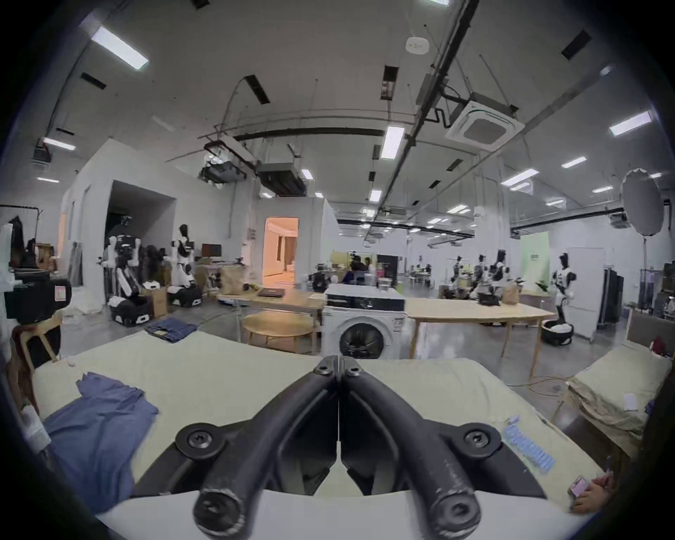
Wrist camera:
Is the spot at pixel <173, 350> at less than 0.5 m from the camera? Return a boolean.
false

From where the camera is, is the spot at pixel <179, 341> the more distant one compared to the spot at pixel <233, 194>? Return a boolean.
false

Range to the spot at pixel <291, 204>? (Unit: m) Just the number.
6.31

Please report the distance between the lens and the spot at pixel <362, 155>. (Unit: m) Just the number.
6.86

How far away does the spot at pixel <386, 219> sit from the point where this was shot? (Unit: m) Just the number.
8.06

From where this photo was taken, how far away is the spot at pixel <470, 346>? (Unit: m) Just the number.
2.41

